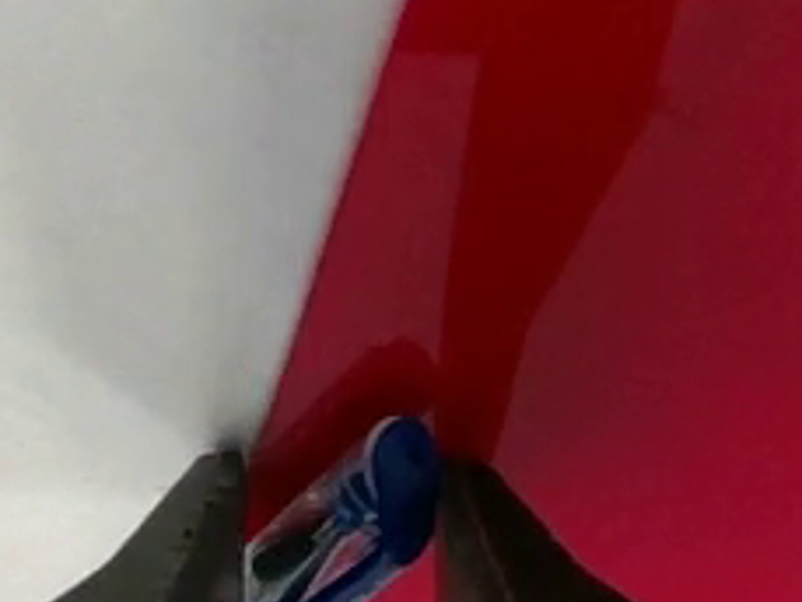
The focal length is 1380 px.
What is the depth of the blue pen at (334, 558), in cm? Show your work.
Real size ≈ 1.3 cm
Endpoints: (289, 508), (369, 596)
Size in pixels = sqrt((369 - 289)^2 + (596 - 508)^2) = 119 px
Distance = focal length * real size / size in pixels = 1380 * 1.3 / 119 = 15.1 cm
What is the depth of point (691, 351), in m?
0.136
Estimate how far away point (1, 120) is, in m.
0.117
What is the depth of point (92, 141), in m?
0.119
